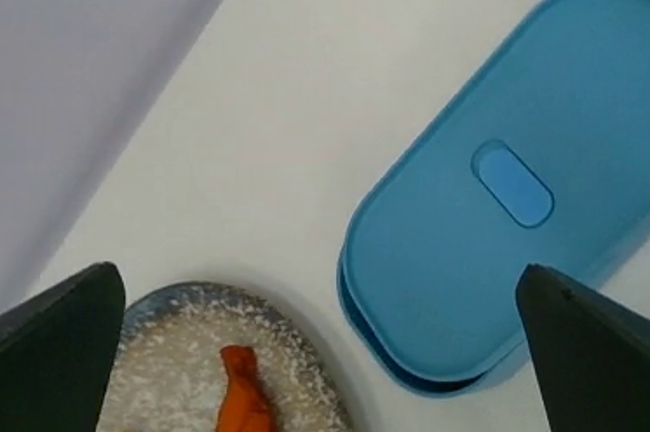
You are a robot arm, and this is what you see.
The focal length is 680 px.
Nudging the blue lid sideways with fingers on its left side in the camera's view: toward the gripper or away from the gripper?
a: toward the gripper b: away from the gripper
Answer: b
Moving your eyes upward from the bottom of the picture, which do you hit first: the blue lid or the orange morsel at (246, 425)?
a: the blue lid b: the orange morsel
Answer: b
On a slide of this picture viewed from its printed side, which way from the blue lid is the orange morsel, right or left?
a: left b: right
Answer: a
If you push the orange morsel sideways from its left side, as seen from the camera, does it move away from the gripper or toward the gripper?
a: away from the gripper b: toward the gripper
Answer: b
Does a band rising from the image's bottom edge touch the orange morsel before it touches the blue lid?
a: no b: yes
Answer: b
